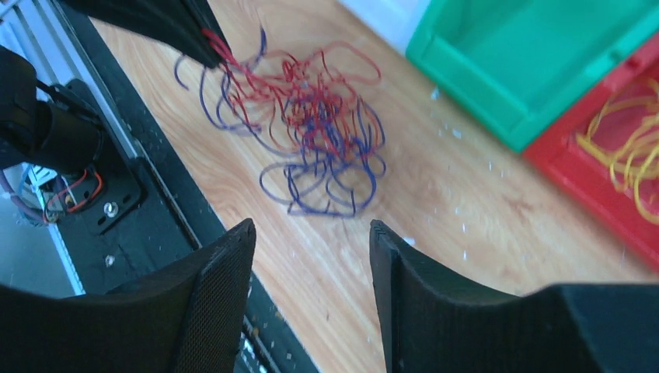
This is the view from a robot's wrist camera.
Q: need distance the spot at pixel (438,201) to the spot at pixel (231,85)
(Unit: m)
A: Approximately 0.239 m.
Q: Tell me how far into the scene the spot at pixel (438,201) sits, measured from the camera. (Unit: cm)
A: It's 27.1 cm away.
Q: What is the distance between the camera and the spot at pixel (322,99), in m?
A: 0.317 m.
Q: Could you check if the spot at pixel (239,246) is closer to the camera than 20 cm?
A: yes
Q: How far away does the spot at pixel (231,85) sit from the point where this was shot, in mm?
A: I'd say 352 mm.
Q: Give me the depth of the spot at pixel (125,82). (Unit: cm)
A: I'd say 41.0 cm.
